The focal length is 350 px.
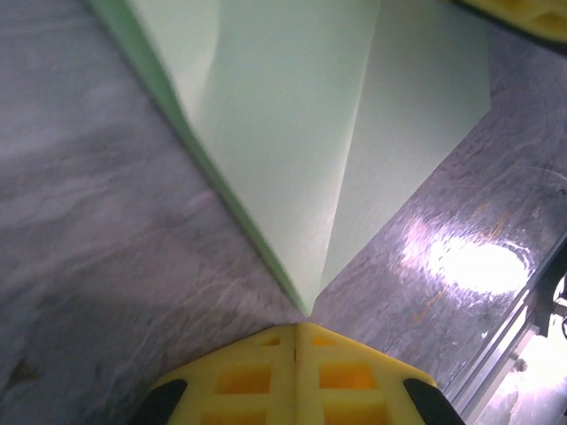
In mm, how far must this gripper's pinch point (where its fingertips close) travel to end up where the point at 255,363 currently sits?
24

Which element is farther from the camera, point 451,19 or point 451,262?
point 451,262

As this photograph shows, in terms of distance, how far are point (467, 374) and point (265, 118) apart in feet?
0.672

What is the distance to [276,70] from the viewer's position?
0.067 meters

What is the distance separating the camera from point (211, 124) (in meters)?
0.063

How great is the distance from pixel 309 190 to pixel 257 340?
3.7cm

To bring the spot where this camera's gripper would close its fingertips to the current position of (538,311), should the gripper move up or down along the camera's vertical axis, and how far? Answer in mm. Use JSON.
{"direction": "down", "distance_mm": 39}

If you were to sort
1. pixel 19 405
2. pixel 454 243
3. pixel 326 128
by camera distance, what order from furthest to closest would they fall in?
pixel 454 243 → pixel 326 128 → pixel 19 405

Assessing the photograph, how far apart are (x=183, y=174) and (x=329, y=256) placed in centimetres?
4.7

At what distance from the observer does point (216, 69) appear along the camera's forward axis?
0.198ft

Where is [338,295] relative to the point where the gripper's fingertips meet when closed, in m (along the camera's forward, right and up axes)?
(0.009, 0.014, 0.011)

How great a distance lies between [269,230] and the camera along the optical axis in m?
0.078

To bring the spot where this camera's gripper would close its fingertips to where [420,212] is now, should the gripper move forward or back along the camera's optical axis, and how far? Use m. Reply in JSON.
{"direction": "forward", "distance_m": 0.023}

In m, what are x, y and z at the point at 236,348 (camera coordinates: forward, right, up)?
(0.076, -0.011, -0.030)

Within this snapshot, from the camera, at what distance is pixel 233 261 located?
0.245ft

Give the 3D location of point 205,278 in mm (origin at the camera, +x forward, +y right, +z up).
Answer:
(72, -17, -14)

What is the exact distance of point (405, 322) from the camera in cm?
13.3

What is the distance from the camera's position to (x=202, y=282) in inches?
2.81

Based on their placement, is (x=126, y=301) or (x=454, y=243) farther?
(x=454, y=243)

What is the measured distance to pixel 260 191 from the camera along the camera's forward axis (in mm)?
74

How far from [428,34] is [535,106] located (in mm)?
90

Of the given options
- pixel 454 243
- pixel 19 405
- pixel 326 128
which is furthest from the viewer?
pixel 454 243

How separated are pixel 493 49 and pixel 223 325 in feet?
0.394

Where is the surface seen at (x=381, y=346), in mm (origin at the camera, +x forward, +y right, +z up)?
(127, 34, -49)

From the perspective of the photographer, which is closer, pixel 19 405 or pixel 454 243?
pixel 19 405

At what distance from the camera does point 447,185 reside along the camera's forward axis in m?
0.122

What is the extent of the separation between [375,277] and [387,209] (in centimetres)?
2.3
